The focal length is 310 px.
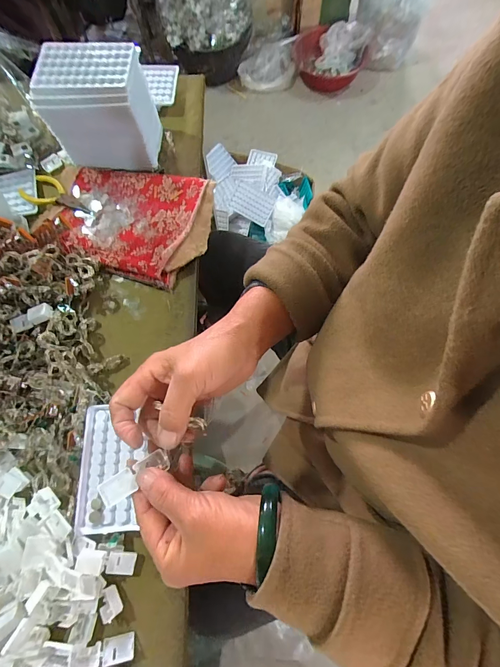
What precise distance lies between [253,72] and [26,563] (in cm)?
188.9

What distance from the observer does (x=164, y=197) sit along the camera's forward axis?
45.1 centimetres

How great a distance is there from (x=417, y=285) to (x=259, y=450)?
911 mm

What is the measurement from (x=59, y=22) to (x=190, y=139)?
1.253 m

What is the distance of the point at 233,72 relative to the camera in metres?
1.591

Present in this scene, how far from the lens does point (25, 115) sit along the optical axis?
0.469 metres

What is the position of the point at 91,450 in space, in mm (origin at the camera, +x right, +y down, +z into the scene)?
(-176, 130, 349)

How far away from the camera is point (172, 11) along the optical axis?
4.283ft

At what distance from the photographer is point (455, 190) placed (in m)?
0.170

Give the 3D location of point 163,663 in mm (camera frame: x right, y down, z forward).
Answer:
(-82, 312, 296)

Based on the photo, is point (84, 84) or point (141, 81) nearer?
point (84, 84)

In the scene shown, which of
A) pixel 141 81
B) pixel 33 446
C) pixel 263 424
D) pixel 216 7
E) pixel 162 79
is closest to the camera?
pixel 33 446

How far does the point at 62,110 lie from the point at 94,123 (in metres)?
0.038

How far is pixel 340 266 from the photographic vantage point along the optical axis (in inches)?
11.75

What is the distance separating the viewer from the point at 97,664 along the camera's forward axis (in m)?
0.283

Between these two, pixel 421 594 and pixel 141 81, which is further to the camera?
pixel 141 81

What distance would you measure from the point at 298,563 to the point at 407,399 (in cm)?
12.8

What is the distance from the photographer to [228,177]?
3.224 feet

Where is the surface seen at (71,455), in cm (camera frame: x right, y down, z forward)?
(-19.6, 13.4, 34.3)

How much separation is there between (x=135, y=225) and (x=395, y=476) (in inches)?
16.81

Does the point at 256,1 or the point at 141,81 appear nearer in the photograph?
the point at 141,81

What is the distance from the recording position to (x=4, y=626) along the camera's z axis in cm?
29.5

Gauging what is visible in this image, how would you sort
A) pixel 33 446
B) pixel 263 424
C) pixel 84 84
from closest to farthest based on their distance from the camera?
pixel 33 446 < pixel 84 84 < pixel 263 424
